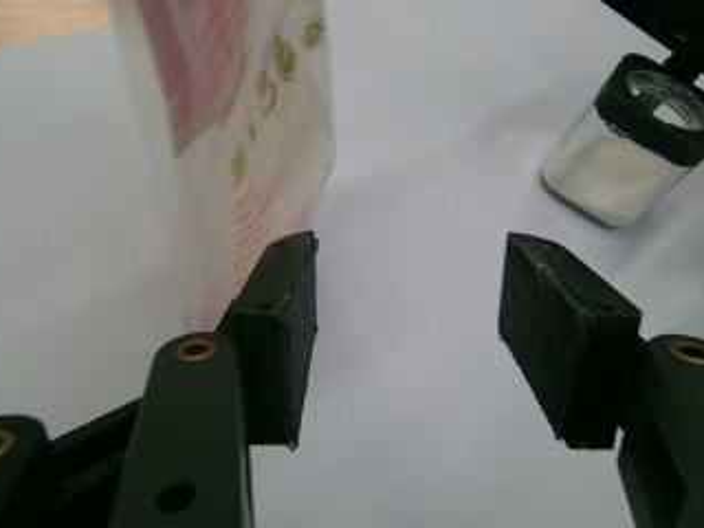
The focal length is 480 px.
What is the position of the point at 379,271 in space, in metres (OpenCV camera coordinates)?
(0.015, 0.004, 0.265)

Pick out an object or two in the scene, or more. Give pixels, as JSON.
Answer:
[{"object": "pouch", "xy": [247, 122]}]

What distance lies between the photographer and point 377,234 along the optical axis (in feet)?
0.914

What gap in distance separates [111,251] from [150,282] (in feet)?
0.086

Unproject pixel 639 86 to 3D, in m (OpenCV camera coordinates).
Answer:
(0.191, -0.118, 0.310)

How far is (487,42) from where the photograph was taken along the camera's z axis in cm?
43.2

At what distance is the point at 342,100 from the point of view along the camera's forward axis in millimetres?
338

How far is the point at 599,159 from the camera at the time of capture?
30.0 cm

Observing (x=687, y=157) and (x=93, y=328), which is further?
(x=687, y=157)

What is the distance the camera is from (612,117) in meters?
0.278

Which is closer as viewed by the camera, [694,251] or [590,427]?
[590,427]

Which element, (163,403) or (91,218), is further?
(91,218)

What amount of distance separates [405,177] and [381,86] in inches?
3.59

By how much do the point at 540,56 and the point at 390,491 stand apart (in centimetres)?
41.0

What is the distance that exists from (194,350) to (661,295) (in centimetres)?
32.5

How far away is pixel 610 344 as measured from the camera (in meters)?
0.073

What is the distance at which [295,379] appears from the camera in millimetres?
83

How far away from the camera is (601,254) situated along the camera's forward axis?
0.315 meters
